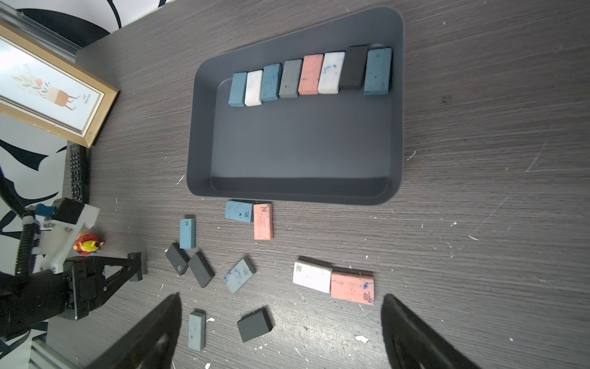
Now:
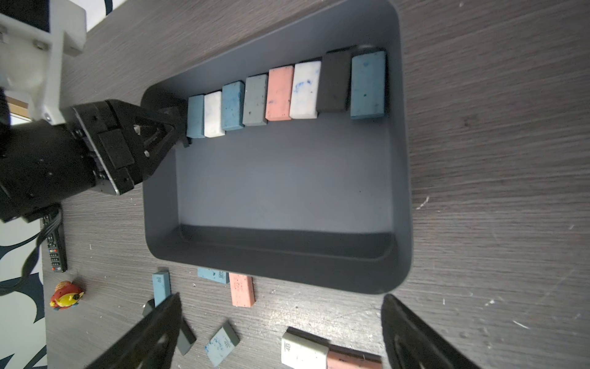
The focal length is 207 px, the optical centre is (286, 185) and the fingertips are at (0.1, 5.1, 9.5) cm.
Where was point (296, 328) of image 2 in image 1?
[306, 256]
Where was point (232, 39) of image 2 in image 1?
[274, 33]
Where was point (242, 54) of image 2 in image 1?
[283, 44]
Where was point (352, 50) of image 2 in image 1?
[368, 46]
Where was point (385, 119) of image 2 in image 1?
[388, 95]
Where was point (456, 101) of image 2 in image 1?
[437, 85]
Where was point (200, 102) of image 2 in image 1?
[244, 77]
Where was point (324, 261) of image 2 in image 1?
[335, 198]
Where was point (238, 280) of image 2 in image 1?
[261, 217]
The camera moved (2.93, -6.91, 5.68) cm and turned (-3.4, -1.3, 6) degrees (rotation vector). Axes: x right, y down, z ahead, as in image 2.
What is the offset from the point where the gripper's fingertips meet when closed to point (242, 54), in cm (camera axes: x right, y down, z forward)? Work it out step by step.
In image 1: (283, 44)
Lens distortion: small, but non-square pixels can throw off triangulation
Estimated depth ≈ 18.7 cm
Right of the camera ≈ -4.0 cm
Down from the camera ≈ -11.0 cm
From the fingertips = (right, down, depth) - fingertips = (-4.0, -11.0, 18.7) - (0.1, 5.1, 9.5) = (-4.1, -16.1, 9.2) cm
Between the fingers? no
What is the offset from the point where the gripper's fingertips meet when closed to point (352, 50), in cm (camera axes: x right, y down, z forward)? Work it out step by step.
In image 1: (368, 46)
Lens distortion: small, but non-square pixels can throw off triangulation
Estimated depth ≈ 17.0 cm
Right of the camera ≈ 5.4 cm
Down from the camera ≈ -10.3 cm
From the fingertips = (right, down, depth) - fingertips = (5.4, -10.3, 17.0) - (0.1, 5.1, 9.5) = (5.3, -15.4, 7.5) cm
Between the fingers? no
